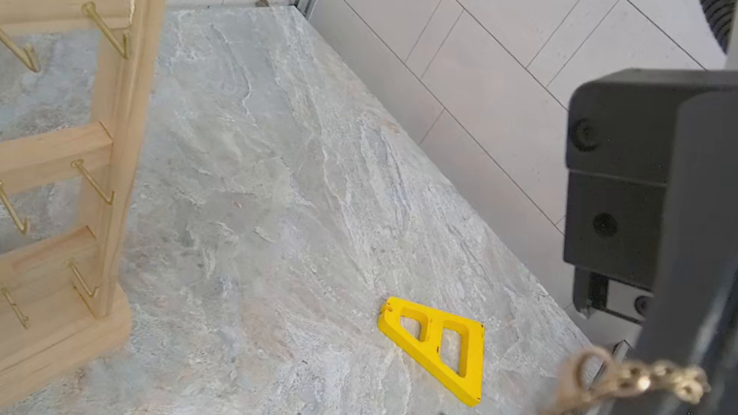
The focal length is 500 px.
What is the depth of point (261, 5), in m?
0.802
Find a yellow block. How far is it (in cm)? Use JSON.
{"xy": [467, 384], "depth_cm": 50.8}
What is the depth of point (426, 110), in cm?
77.9
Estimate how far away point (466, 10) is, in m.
0.697
